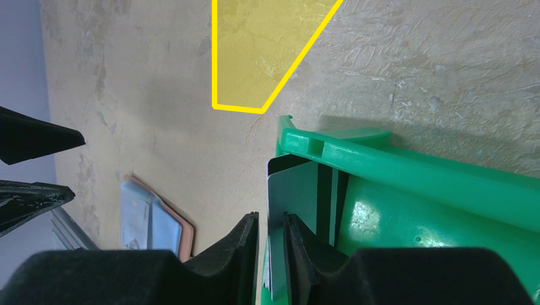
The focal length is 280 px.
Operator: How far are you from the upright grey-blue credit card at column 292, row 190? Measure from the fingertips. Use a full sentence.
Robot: The straight-line distance between the gripper tips and the upright grey-blue credit card at column 292, row 190 is 2.1cm.
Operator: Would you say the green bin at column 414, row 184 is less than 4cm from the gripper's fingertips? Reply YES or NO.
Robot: NO
